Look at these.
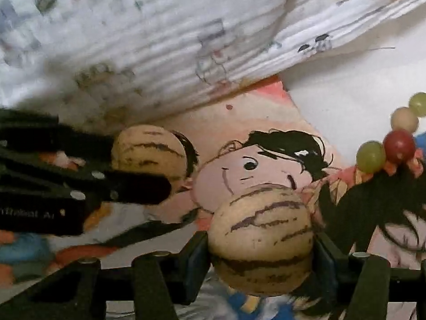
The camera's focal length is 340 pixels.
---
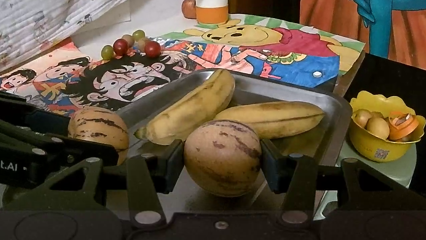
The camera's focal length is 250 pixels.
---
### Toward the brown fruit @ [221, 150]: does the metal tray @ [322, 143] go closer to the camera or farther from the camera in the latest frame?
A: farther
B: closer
B

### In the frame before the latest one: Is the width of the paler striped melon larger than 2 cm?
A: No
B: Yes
B

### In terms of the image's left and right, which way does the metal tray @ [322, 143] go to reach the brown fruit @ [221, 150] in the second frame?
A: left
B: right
A

